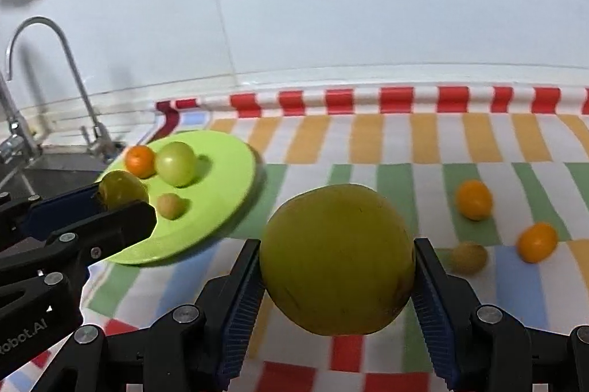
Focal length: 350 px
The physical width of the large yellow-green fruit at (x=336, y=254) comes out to 0.045 m.
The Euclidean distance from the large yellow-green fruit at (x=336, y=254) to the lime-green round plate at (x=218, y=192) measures 0.291 m.
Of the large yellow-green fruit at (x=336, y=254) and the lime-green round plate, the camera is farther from the lime-green round plate.
